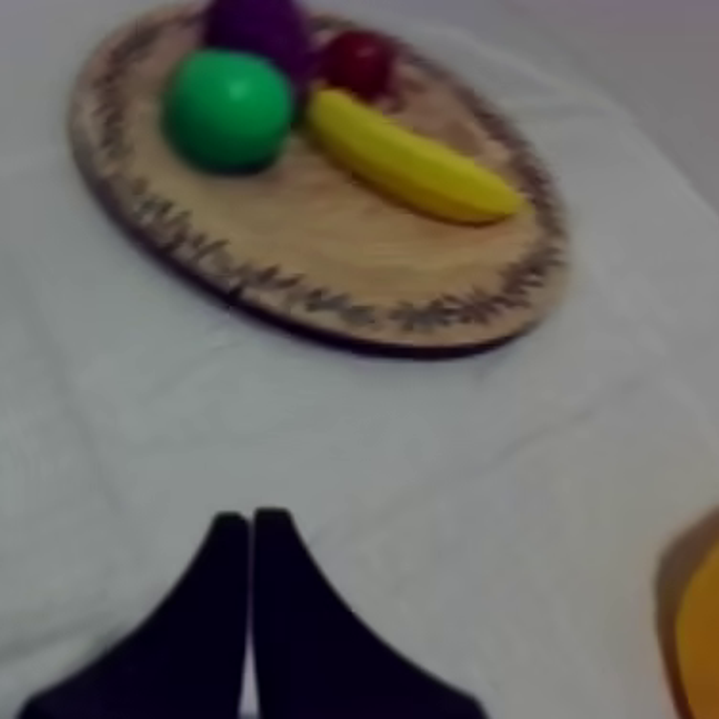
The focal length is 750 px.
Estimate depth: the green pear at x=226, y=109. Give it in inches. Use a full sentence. In camera coordinates, the green pear at x=226, y=109 has a depth of 13.8 in.
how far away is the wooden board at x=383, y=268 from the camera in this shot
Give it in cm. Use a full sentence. From the lens, the wooden board at x=383, y=268 is about 37.2 cm away.
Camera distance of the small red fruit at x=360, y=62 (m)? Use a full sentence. Along the camera's viewing axis, the small red fruit at x=360, y=62 is 0.430 m out.
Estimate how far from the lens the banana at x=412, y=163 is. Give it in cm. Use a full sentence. The camera sees the banana at x=412, y=163 at a depth of 38.9 cm.
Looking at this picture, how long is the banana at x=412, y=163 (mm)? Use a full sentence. The maximum extent of the banana at x=412, y=163 is roughly 130 mm.
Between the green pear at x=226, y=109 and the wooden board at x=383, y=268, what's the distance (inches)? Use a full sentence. The distance of the green pear at x=226, y=109 from the wooden board at x=383, y=268 is about 4.4 in.
